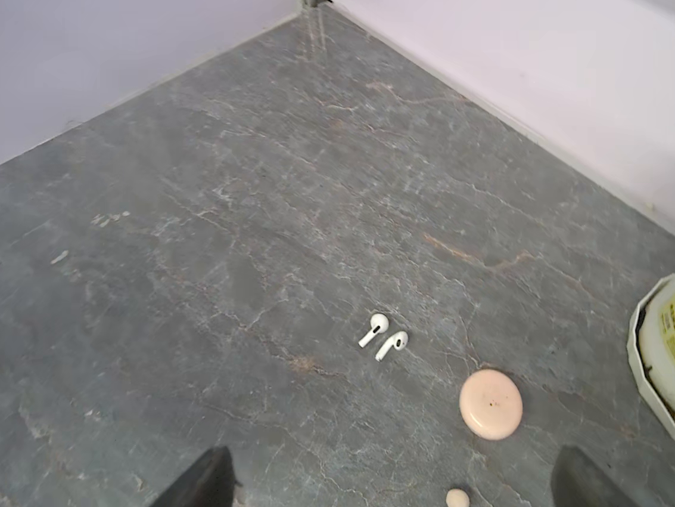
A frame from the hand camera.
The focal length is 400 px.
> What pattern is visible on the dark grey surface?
Irregular marble-like veins
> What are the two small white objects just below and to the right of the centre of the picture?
Wireless earbuds
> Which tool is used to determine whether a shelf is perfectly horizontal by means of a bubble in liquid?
A spirit level
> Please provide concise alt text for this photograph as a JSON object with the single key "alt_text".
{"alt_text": "Items on a dark grey surface bordered by pale walls, viewed from above, with dark gripper tips at the bottom edge."}
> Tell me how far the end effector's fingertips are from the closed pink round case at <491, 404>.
~24.4 cm
